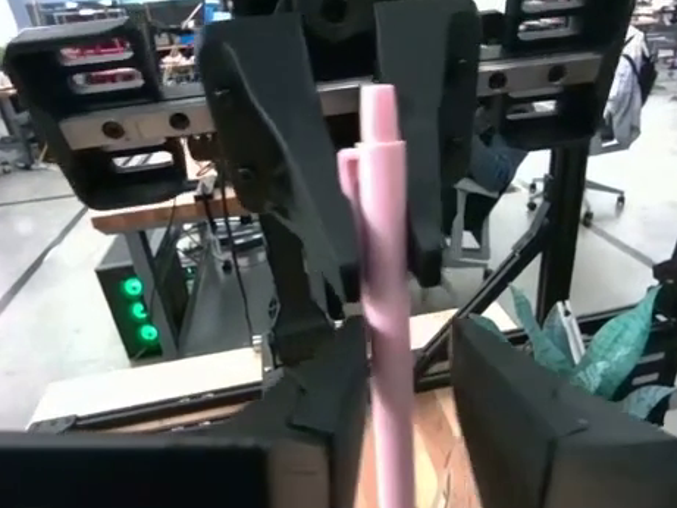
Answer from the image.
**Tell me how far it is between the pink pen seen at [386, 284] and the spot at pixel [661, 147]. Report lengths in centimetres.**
Looks like 526.0 cm.

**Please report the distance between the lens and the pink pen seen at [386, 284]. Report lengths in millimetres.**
Somewhere near 100 mm.

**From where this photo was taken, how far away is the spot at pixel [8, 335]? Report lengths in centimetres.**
Approximately 270.3 cm.

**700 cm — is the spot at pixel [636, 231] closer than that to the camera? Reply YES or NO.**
YES

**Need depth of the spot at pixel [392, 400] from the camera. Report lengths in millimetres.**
It's 107 mm away.

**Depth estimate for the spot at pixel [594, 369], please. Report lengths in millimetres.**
Somewhere near 462 mm.

